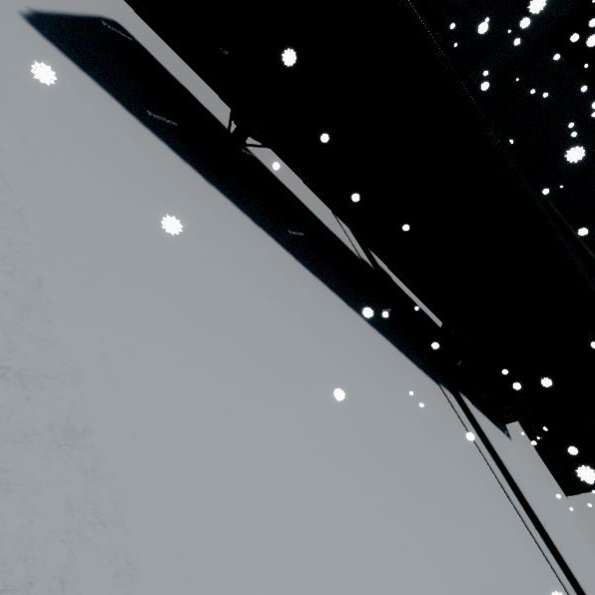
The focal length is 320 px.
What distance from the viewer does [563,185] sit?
12.5 meters

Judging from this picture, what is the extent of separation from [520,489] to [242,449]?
8.87 meters

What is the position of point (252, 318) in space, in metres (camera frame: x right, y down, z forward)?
(-0.73, 0.35, 5.06)

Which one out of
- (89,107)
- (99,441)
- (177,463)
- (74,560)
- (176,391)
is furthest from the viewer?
(89,107)

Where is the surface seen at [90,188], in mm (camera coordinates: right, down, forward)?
(-2730, -1435, 4187)

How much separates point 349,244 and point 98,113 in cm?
709

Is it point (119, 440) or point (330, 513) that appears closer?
point (119, 440)

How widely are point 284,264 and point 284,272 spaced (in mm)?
245

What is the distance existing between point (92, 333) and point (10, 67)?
4.07 m

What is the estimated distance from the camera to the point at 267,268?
6.12 m

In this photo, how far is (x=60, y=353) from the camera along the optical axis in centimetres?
292

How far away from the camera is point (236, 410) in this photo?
395cm

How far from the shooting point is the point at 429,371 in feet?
30.2

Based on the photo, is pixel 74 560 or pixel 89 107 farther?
pixel 89 107

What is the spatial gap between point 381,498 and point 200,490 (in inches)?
124

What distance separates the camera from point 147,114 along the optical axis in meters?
6.03

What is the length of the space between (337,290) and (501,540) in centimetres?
658

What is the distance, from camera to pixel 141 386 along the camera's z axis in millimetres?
3293

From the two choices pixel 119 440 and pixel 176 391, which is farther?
pixel 176 391

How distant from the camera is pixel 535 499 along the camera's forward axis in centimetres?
900

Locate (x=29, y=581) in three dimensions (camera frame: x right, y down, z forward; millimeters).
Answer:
(-1757, 1861, 2027)

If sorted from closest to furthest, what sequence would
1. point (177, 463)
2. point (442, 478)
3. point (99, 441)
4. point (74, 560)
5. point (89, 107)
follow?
point (74, 560), point (99, 441), point (177, 463), point (89, 107), point (442, 478)

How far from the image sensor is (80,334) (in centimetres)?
315
